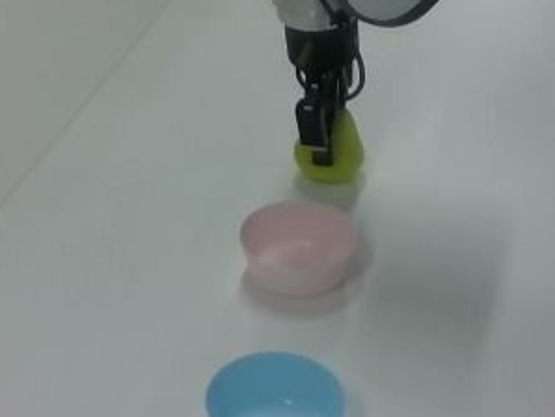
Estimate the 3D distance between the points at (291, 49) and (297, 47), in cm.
1.2
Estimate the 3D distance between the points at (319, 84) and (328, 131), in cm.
5.9
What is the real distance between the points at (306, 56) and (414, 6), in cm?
19.1
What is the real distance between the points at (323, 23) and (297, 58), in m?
0.061
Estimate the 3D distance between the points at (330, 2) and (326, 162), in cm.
19.9
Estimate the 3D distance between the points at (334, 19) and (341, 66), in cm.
6.1
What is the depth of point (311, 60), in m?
1.143
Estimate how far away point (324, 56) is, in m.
1.137
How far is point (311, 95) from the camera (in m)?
1.162
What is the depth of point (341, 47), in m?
1.134
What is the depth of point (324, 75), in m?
1.152
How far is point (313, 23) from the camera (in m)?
1.105
